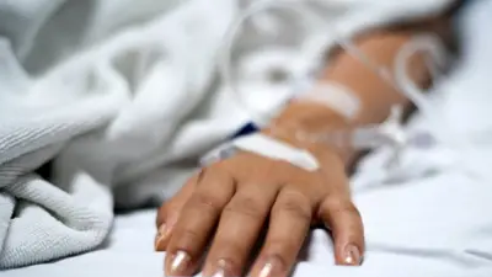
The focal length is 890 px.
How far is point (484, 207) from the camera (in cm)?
46.2
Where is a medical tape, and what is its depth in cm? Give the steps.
Position in the image: (263, 150)
Opposite edges: (204, 155), (316, 159)
Span in pixels = √((316 − 204)² + (159 − 155)²) = 112 px
Actual span ≈ 6.0 cm
Depth = focal length × actual span ÷ span in pixels = 890 × 6.0 ÷ 112 = 47.7 cm
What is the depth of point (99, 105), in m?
0.454
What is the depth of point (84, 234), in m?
0.415
